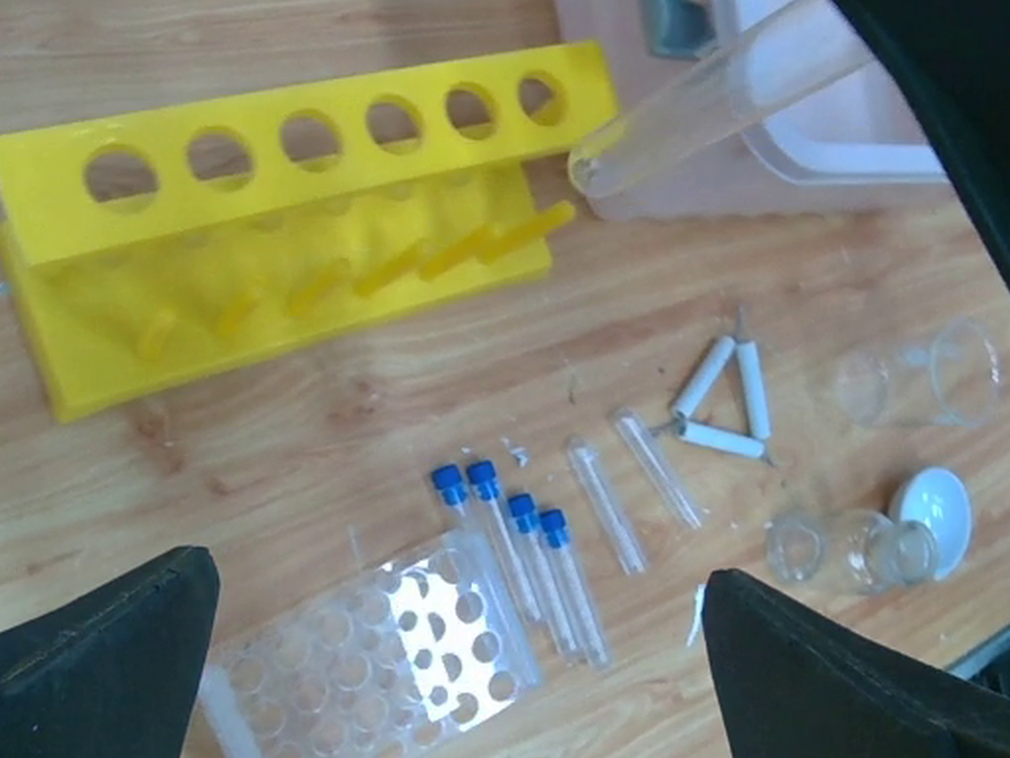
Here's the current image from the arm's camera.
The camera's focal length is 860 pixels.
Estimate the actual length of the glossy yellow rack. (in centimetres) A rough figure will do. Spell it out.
Twenty-three centimetres.
